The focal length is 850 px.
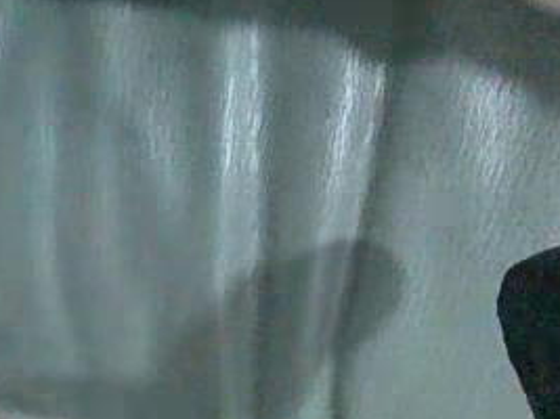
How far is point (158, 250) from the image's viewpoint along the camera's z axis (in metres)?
0.147

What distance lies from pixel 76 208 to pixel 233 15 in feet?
0.139

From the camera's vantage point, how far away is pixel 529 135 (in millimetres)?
137

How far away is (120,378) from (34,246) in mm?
31

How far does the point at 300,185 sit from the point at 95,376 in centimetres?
5.5

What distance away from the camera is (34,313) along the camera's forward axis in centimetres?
15.2

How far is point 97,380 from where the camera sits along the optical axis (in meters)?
0.159

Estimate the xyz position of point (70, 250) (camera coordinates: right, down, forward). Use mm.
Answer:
(-37, 7, 147)

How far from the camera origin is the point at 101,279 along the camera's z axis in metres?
0.149

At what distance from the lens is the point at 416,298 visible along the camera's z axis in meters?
0.145

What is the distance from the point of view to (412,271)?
0.144 metres

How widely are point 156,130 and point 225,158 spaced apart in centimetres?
1.3

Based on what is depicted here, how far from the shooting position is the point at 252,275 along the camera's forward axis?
0.486ft

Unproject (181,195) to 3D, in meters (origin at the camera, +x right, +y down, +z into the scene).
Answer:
(-0.017, -0.002, 0.144)

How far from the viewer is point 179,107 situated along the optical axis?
0.142 metres

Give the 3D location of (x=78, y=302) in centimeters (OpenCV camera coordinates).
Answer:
(-3.7, 1.7, 15.1)
